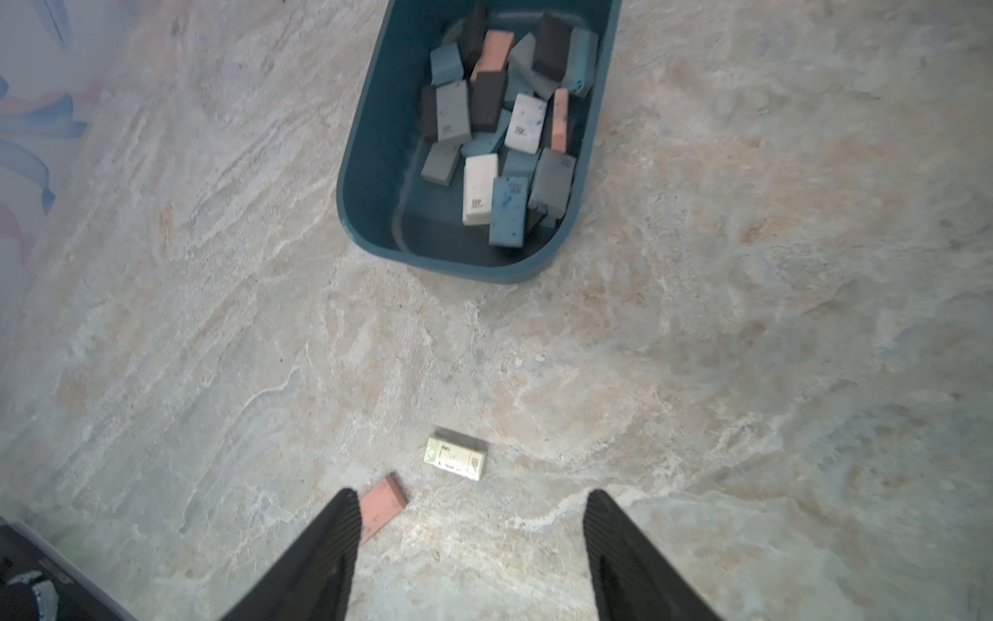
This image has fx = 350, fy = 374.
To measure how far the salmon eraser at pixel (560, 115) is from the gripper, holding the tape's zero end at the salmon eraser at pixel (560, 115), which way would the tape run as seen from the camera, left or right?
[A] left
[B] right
A
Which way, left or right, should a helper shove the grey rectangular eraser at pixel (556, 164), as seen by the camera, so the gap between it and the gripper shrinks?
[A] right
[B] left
B
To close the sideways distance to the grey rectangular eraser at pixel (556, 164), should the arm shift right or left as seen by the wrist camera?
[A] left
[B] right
B
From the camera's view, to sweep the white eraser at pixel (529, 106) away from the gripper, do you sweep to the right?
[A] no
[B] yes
B
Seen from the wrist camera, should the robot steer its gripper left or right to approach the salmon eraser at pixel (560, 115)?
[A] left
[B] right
B
